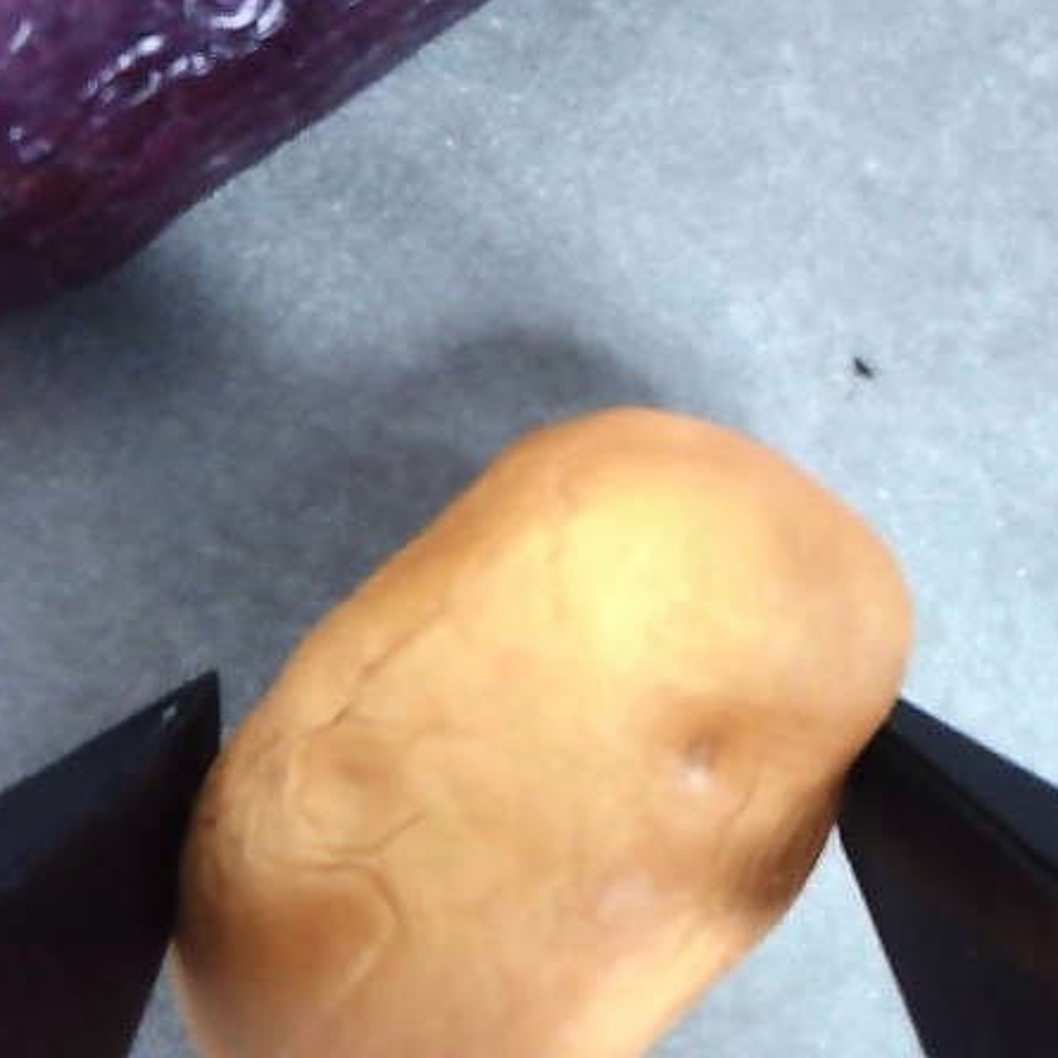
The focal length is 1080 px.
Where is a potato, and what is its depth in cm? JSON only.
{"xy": [550, 726], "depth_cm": 9.8}
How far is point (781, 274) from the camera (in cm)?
16.1
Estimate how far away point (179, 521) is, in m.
0.15
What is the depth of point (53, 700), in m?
0.15
